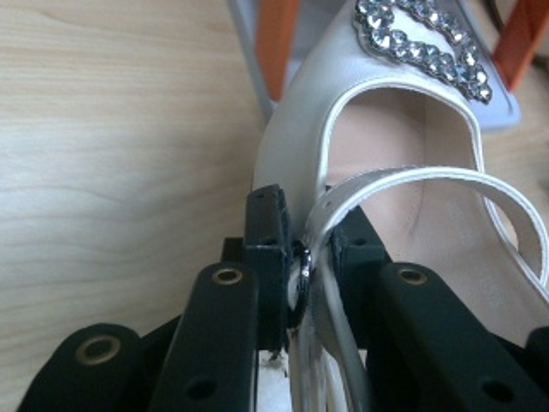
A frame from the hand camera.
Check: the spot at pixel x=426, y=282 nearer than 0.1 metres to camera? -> Yes
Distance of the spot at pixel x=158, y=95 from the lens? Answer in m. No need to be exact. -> Around 0.20 metres
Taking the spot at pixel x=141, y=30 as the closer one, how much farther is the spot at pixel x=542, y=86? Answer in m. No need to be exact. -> Around 0.17 metres
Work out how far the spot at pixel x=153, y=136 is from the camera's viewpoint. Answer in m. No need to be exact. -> Around 0.19 metres
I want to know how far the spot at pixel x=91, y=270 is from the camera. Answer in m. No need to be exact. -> Around 0.16 metres
